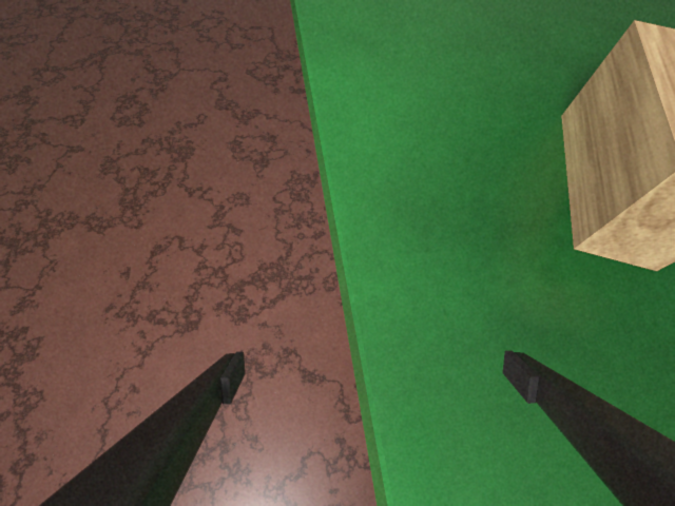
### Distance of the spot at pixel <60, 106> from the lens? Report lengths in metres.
Estimated at 1.302 m.

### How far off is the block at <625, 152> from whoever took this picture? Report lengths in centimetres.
That's 16.9 cm.

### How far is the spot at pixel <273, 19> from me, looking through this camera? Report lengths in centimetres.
About 172.4 cm.

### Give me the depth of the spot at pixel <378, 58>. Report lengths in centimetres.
26.6 cm from the camera.

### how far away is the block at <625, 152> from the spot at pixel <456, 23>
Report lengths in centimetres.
20.5 cm

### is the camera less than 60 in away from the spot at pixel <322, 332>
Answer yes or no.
Yes

